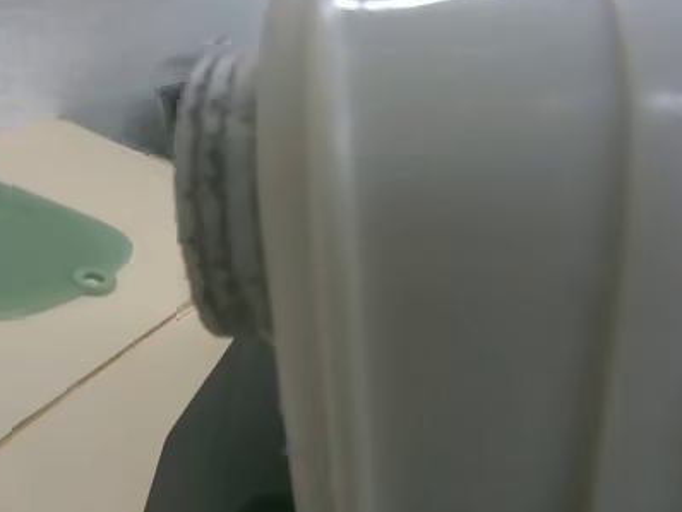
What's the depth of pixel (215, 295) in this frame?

6.1 centimetres

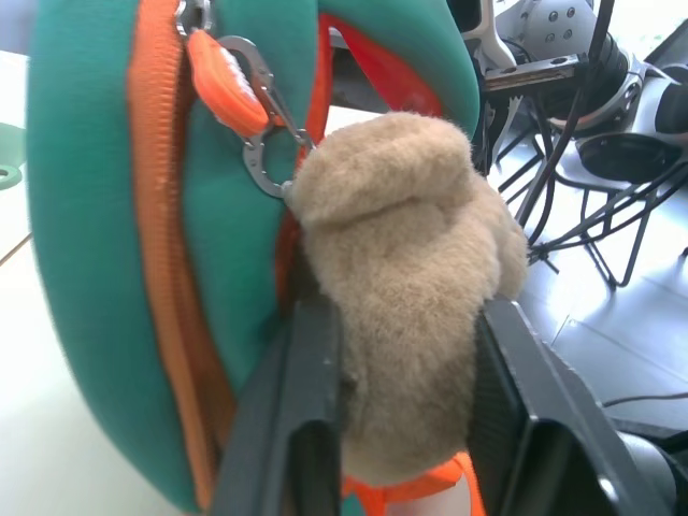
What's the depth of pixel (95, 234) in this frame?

7.5 centimetres

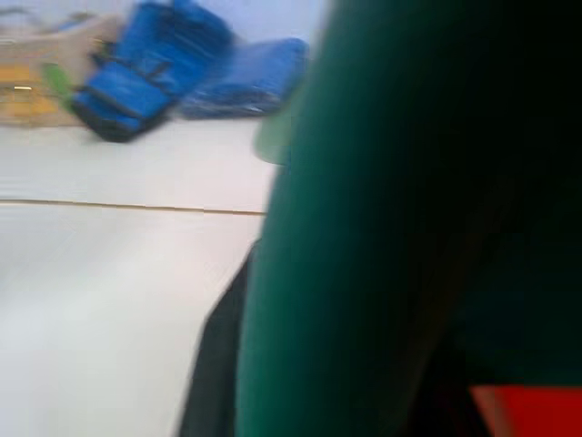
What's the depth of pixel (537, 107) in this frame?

6.0 centimetres

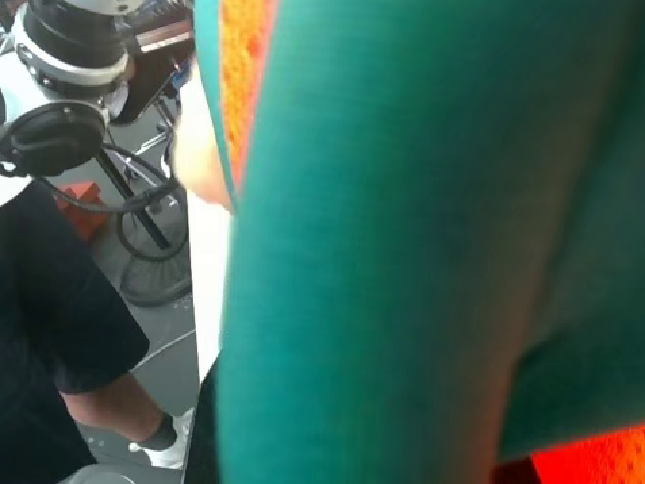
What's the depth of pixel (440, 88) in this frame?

5.5 centimetres

